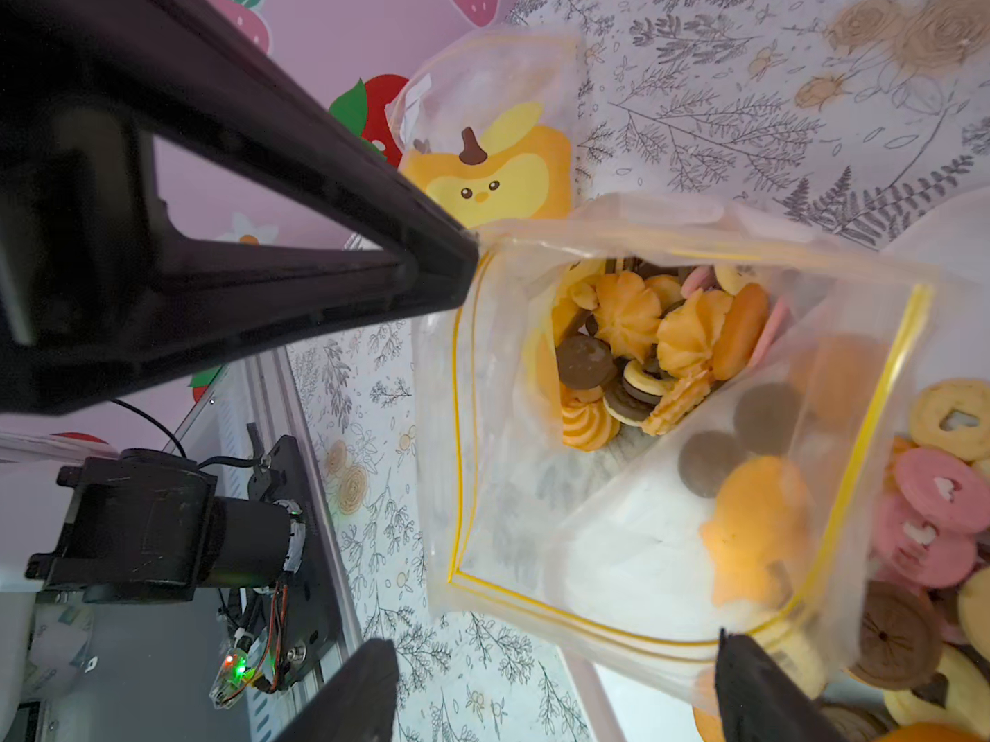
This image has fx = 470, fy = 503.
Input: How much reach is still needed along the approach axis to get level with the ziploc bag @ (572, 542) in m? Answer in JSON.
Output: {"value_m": 0.129}
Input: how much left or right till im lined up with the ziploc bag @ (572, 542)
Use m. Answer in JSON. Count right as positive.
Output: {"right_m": 0.009}
